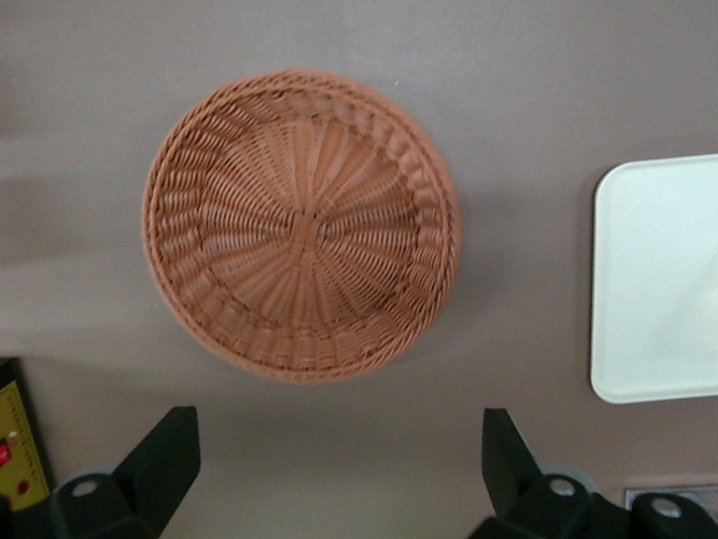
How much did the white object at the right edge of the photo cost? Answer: The photo can't tell me what it cost.
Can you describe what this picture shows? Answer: A round, orange-brown woven basket sits on a grey surface, with part of a white tray on the right, black gripper fingers at the bottom and part of a yellow and black object at the lower left.
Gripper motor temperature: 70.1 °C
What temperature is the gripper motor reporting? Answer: 70.1 °C
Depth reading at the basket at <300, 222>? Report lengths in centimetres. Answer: 47.7
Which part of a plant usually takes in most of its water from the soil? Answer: The roots
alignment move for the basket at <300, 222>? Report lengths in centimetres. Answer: 6.5 left; 3.7 up
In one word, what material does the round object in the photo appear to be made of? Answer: Wicker
